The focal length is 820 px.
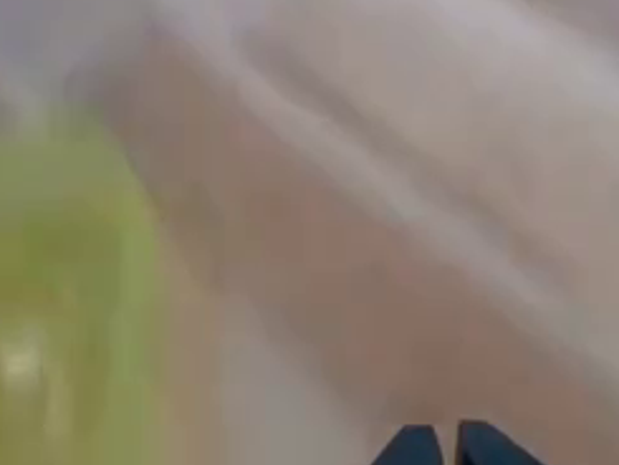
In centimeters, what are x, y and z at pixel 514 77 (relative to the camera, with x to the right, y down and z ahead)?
(4.5, -3.4, 18.2)

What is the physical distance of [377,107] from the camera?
18.6 cm

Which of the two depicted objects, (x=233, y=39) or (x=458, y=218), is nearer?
(x=458, y=218)

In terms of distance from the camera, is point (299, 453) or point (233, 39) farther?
point (233, 39)

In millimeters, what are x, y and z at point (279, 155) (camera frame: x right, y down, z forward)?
(-6, -17, 186)

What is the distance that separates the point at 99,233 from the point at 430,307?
75 mm

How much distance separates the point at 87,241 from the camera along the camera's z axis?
0.183 metres

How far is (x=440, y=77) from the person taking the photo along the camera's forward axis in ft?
0.611

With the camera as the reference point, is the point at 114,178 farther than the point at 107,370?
Yes

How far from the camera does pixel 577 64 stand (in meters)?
0.180

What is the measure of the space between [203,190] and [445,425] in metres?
0.076

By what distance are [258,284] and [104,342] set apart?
0.111 ft

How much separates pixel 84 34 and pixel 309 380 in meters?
0.113

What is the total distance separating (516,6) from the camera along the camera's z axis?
0.190 meters

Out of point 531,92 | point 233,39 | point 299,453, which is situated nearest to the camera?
point 299,453

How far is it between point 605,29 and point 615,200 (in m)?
0.043

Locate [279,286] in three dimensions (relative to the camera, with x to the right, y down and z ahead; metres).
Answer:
(-0.006, 0.012, 0.171)

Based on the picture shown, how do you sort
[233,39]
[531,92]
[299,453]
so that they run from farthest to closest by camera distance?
[233,39], [531,92], [299,453]

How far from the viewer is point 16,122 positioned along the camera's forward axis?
0.209 m

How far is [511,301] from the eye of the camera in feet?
0.518

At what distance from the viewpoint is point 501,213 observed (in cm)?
16.7

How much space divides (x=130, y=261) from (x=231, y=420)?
0.043 meters

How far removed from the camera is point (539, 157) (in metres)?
0.171
